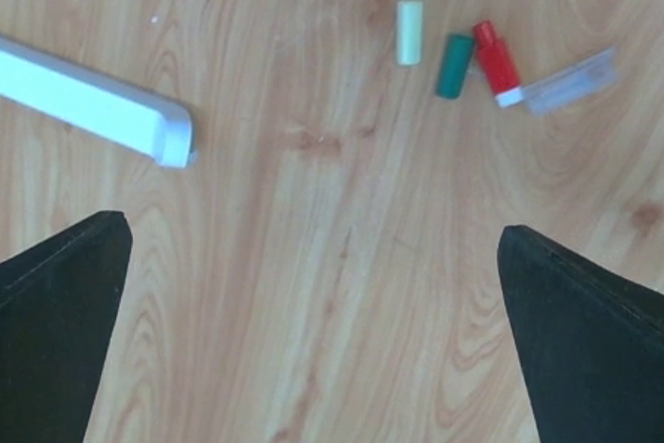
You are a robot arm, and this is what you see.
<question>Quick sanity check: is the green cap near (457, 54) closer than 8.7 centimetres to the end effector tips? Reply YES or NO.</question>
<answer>NO</answer>
